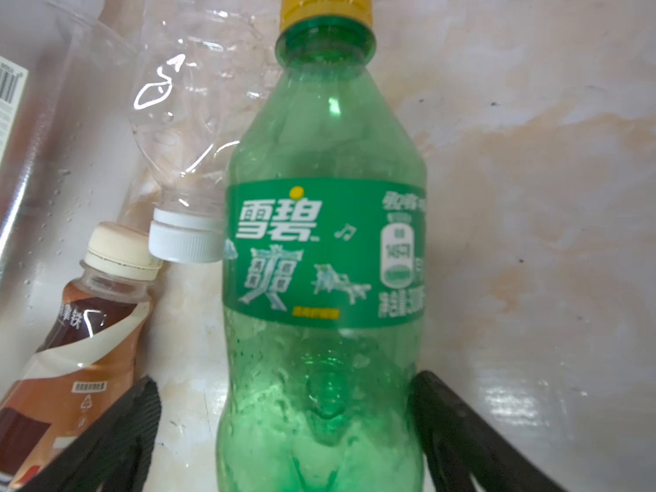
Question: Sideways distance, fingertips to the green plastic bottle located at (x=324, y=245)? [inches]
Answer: I'd say 0.4 in to the right.

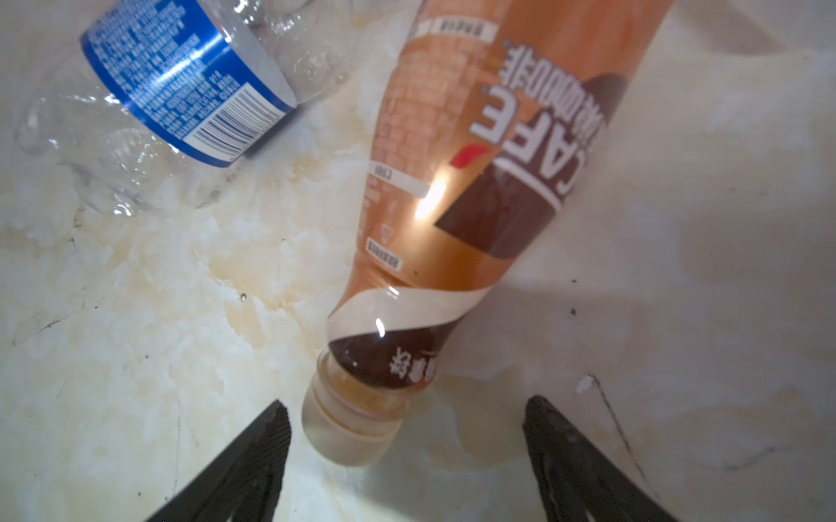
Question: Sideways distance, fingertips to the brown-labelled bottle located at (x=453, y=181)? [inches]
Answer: I'd say 0.4 in to the right.

